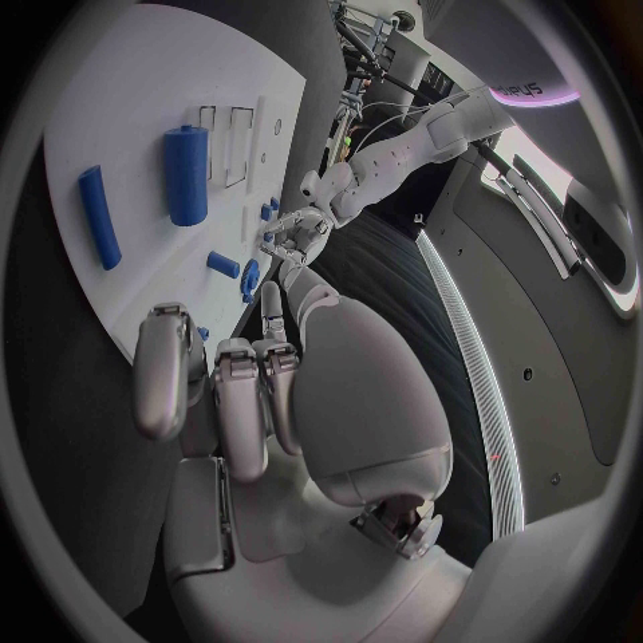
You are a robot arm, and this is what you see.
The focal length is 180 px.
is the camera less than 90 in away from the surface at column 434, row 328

Yes

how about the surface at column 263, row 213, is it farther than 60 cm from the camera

No

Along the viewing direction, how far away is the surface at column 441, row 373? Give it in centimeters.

115.5 cm

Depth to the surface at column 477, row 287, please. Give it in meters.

1.477 m

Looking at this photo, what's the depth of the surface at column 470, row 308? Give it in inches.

60.8 in

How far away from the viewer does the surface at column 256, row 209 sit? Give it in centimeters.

27.7 cm

